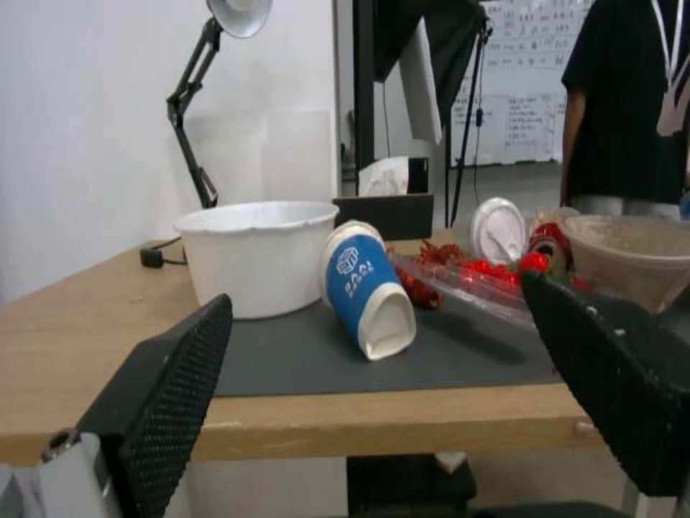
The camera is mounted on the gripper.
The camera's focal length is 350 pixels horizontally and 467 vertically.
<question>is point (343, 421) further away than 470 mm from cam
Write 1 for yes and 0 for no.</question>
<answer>0</answer>
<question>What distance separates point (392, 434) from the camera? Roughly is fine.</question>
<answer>About 255 mm</answer>
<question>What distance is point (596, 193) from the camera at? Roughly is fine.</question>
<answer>About 1368 mm</answer>
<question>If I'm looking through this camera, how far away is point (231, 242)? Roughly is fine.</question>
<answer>About 388 mm</answer>
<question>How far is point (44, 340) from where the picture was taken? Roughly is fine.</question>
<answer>About 400 mm</answer>
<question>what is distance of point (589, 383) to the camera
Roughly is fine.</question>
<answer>About 89 mm</answer>
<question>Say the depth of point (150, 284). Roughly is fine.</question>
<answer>About 575 mm</answer>
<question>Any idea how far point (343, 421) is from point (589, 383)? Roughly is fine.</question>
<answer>About 192 mm</answer>
